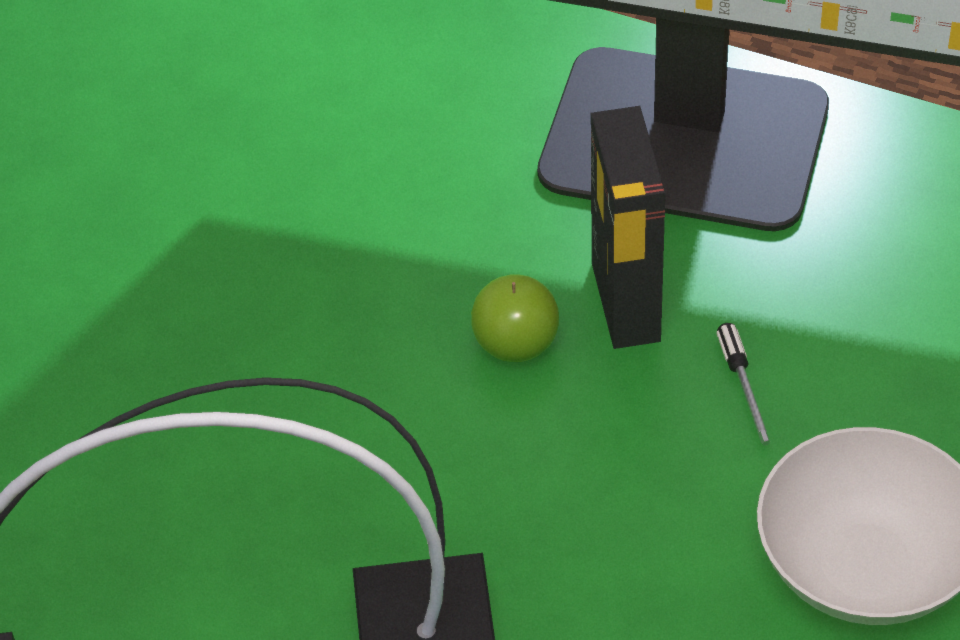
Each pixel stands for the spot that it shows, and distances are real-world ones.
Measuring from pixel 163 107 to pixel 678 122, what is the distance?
1.436 ft

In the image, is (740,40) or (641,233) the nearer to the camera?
(641,233)

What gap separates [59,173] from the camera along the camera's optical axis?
78.43 inches

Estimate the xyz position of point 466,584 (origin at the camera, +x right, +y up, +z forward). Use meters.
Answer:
(-0.009, -0.184, 1.665)

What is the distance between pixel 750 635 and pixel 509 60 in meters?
0.605

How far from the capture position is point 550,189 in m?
1.953

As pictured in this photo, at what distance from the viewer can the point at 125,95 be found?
204.7 centimetres

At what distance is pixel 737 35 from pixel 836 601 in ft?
4.577

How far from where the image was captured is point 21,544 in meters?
1.755

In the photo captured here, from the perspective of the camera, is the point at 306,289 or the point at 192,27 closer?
the point at 306,289

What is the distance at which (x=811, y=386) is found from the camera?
181.9 centimetres

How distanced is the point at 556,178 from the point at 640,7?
0.162 m

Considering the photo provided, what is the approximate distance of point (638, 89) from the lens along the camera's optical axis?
2.014 m

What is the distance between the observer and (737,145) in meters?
1.968

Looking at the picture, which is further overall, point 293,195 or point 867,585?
point 293,195

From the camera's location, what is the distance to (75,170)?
1.993 metres

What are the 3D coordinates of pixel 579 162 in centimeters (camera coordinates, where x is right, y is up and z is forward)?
(8.2, 12.9, 196.3)
